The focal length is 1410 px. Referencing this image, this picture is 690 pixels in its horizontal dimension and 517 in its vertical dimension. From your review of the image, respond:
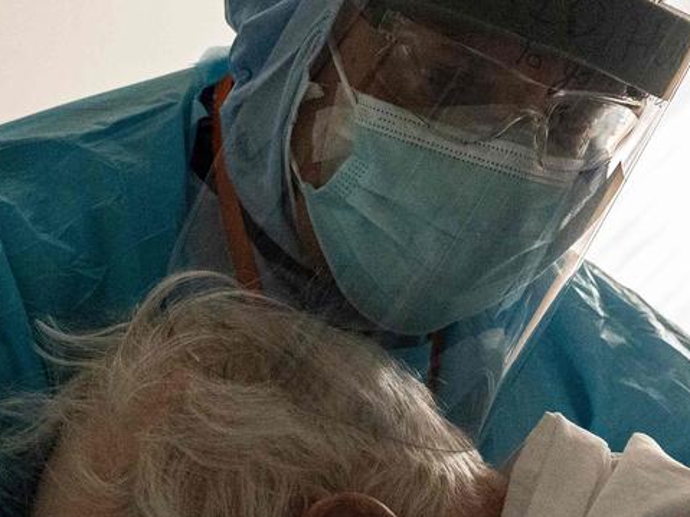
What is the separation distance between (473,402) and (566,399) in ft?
0.64

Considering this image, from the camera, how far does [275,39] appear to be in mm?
1200

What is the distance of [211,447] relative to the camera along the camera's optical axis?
0.91m

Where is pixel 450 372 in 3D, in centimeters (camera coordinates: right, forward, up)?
(9, 120, -10)

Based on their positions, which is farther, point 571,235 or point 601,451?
point 571,235

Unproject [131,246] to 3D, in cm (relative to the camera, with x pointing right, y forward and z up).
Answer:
(-18, 120, 1)

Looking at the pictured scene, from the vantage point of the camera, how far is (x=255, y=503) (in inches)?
35.6

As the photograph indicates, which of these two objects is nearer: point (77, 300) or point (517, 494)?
point (517, 494)

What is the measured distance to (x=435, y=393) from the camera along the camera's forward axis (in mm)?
1165

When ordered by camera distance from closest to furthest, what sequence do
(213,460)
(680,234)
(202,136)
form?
(213,460), (202,136), (680,234)

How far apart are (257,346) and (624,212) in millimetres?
1685

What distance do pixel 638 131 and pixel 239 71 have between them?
349mm

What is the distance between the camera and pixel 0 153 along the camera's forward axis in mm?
1179

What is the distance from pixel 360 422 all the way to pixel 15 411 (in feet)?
0.88

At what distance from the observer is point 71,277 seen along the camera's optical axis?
116 cm

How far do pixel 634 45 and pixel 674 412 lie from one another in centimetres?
40

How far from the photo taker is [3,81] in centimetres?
190

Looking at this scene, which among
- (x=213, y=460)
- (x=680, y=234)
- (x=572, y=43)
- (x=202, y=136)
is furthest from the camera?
(x=680, y=234)

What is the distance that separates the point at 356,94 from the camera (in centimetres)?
114

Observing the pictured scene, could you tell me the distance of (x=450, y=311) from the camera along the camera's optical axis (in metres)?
1.18

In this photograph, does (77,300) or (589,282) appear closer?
(77,300)

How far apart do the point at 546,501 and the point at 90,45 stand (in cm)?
126

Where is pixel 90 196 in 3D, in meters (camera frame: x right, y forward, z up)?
(-0.21, 1.19, 0.05)
